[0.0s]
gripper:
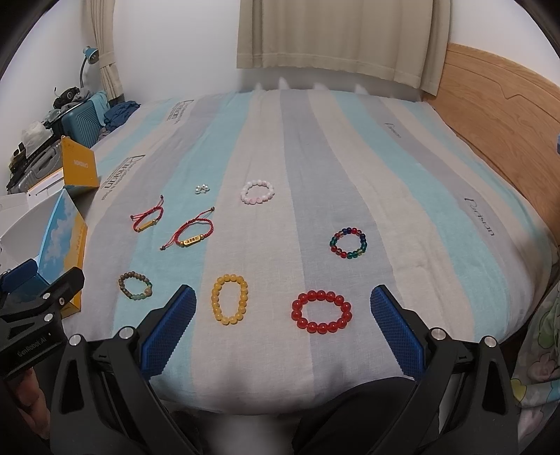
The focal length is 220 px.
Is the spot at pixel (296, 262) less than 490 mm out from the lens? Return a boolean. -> true
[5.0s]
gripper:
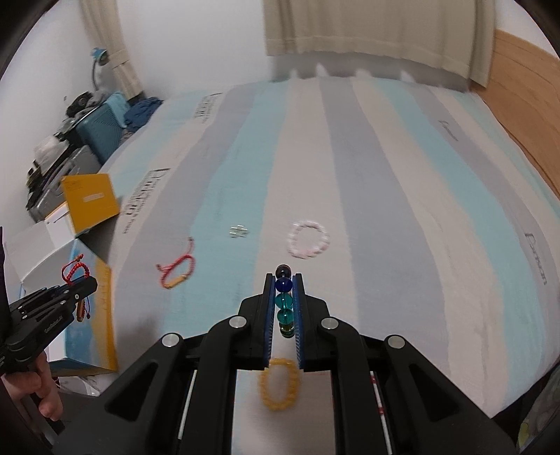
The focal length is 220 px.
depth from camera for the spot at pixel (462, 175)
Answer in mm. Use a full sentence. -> Relative to the camera, the spot at pixel (462, 175) sits at a depth of 429 mm.
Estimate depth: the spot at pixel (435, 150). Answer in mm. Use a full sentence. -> Relative to the camera, the spot at pixel (435, 150) sits at a depth of 505 mm.
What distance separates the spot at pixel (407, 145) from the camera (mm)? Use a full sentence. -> From the lens, the spot at pixel (407, 145) is about 525 mm away.
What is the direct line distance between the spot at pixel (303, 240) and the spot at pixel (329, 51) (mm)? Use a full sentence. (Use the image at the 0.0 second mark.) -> The spot at pixel (303, 240) and the spot at pixel (329, 51) sit about 1083 mm from each other.
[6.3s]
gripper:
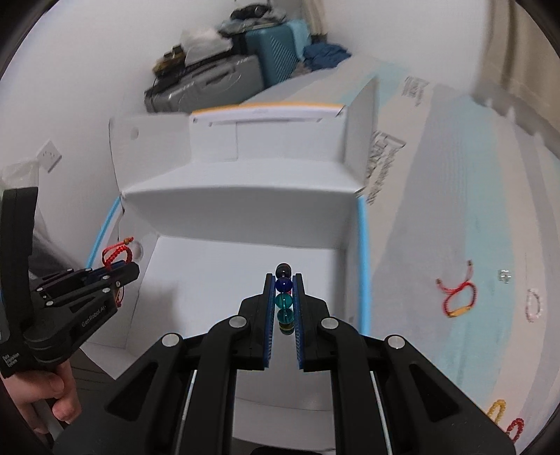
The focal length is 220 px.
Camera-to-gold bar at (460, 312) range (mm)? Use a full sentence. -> Relative to the camera, the gold bar at (460, 312) sits at a depth of 216 mm.
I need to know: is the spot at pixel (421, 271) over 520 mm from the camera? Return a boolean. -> false
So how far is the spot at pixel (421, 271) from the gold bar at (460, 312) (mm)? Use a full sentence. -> distance from the spot at pixel (421, 271) to the gold bar at (460, 312) is roughly 92 mm
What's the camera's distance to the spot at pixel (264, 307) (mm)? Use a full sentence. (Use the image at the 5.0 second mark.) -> The estimated depth of the spot at pixel (264, 307) from the camera is 83 mm.
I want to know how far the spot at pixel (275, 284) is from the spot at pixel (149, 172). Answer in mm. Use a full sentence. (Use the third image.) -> As the crow flies, the spot at pixel (275, 284) to the spot at pixel (149, 172) is 334 mm.
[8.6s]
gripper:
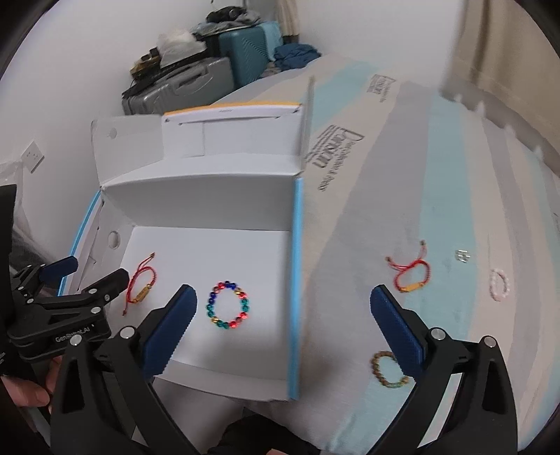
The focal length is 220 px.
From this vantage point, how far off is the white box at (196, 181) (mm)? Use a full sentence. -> The camera depth at the white box at (196, 181) is 259 mm.
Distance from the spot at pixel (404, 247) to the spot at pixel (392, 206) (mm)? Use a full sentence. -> Between the spot at pixel (392, 206) and the spot at pixel (404, 247), the distance is 89 mm.
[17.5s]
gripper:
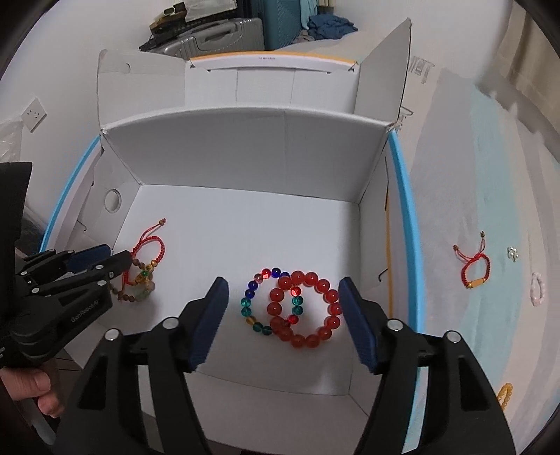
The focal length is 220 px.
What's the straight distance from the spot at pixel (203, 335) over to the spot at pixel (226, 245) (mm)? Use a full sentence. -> Measured in 3D, the distance from the spot at pixel (203, 335) to the spot at pixel (226, 245) is 167 mm.
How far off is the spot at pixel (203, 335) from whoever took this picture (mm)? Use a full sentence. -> By my estimate, the spot at pixel (203, 335) is 73 mm from the camera.
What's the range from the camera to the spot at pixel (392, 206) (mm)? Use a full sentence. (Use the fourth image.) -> The spot at pixel (392, 206) has a depth from the camera of 371 mm.
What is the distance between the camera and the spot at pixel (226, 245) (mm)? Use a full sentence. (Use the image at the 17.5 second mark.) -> In camera coordinates, the spot at pixel (226, 245) has a depth of 236 mm.
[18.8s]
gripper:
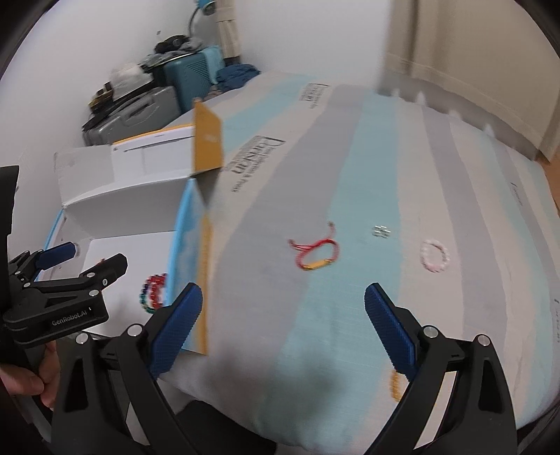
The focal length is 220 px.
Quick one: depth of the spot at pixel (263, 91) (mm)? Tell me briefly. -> The depth of the spot at pixel (263, 91) is 885 mm.
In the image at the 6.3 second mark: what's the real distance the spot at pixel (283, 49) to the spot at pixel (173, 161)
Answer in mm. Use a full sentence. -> Going straight from the spot at pixel (283, 49) to the spot at pixel (173, 161) covers 777 mm.
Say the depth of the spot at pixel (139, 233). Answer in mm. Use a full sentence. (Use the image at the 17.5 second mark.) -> Looking through the camera, the spot at pixel (139, 233) is about 245 mm away.
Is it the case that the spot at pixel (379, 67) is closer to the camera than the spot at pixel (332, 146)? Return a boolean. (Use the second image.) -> false
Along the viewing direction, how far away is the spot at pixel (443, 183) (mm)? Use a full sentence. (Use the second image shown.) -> From where the picture was taken, the spot at pixel (443, 183) is about 412 mm away.
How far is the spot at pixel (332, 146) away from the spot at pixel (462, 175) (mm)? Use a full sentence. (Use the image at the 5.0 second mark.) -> The distance from the spot at pixel (332, 146) to the spot at pixel (462, 175) is 381 mm.
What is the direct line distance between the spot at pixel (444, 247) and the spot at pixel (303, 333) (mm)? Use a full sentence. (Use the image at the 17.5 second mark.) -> The segment joining the spot at pixel (444, 247) and the spot at pixel (303, 333) has a length of 209 mm.
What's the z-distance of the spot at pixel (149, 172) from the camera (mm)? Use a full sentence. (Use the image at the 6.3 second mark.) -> The spot at pixel (149, 172) has a depth from the camera of 314 mm.
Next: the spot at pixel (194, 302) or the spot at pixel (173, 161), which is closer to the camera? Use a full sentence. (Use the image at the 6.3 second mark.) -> Of the spot at pixel (173, 161) and the spot at pixel (194, 302), the one nearer the lens is the spot at pixel (194, 302).
